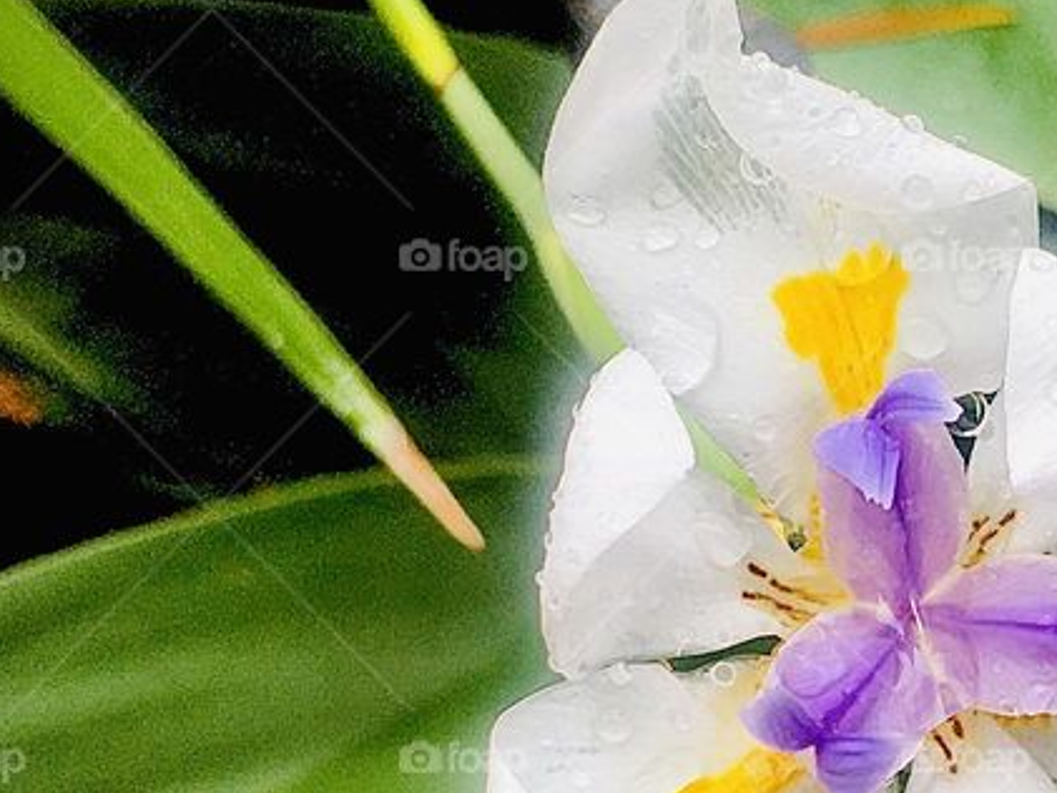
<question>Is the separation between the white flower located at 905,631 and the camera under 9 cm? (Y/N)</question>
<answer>N</answer>
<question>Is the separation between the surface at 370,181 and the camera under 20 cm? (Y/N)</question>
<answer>N</answer>
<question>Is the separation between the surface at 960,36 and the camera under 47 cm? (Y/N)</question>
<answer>Y</answer>
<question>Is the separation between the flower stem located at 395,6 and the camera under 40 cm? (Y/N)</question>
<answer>Y</answer>
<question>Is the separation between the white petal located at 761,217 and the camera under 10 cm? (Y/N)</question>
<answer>N</answer>
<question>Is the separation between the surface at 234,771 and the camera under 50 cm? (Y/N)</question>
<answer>Y</answer>
